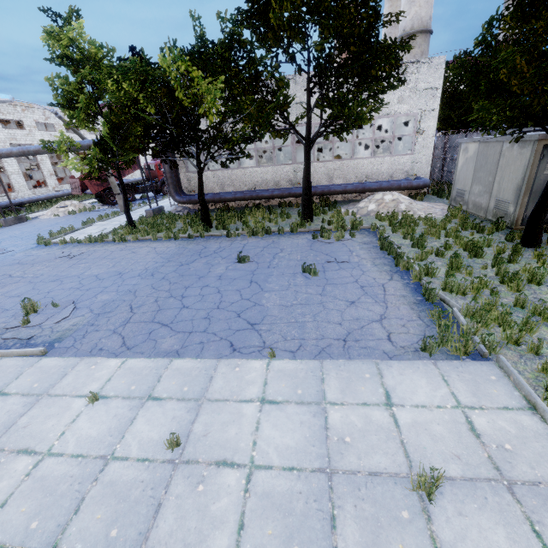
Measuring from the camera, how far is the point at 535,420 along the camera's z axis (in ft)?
12.5

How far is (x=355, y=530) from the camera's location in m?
2.88

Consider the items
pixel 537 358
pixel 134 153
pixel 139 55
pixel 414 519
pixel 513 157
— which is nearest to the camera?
pixel 414 519

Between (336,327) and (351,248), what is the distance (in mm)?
5269

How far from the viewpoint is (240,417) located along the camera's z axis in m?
4.22

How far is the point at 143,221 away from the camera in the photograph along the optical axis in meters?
18.4

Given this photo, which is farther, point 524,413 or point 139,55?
point 139,55

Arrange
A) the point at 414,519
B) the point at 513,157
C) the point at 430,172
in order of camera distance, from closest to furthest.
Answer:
the point at 414,519 → the point at 513,157 → the point at 430,172

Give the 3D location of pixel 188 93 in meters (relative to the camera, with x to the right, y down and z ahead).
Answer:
(-3.42, -7.24, 11.00)

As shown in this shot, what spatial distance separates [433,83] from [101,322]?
21.5 metres

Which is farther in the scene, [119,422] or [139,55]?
[139,55]

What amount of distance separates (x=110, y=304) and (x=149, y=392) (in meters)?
4.27

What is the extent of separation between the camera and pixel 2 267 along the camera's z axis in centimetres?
1202

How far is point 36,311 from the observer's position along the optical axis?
25.7 feet

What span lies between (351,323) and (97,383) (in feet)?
17.3

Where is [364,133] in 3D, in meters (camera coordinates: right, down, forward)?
(12.60, -19.65, 38.22)

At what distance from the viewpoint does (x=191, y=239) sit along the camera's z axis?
13742mm

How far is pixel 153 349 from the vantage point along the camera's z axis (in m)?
5.91

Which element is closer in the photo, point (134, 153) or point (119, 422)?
point (119, 422)

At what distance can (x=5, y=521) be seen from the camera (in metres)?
3.20

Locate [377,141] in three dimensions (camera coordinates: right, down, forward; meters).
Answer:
(11.87, -15.22, 31.52)

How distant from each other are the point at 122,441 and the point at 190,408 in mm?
1002

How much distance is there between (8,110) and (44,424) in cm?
4329
